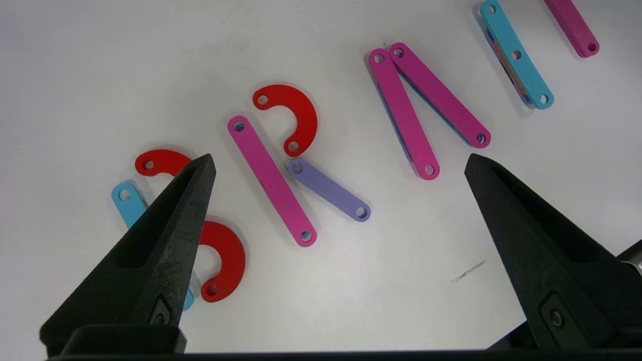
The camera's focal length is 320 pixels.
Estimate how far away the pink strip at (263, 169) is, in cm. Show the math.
True size ≈ 13.1 cm
Edge pixels: (233, 118), (310, 245)
Size in pixels = √((310 - 233)² + (245 - 118)²) = 149 px
Depth = focal length · true size / size in pixels = 320 · 13.1 / 149 = 28.1 cm
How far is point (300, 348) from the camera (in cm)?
29.3
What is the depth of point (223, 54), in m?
0.294
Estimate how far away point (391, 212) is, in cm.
30.5
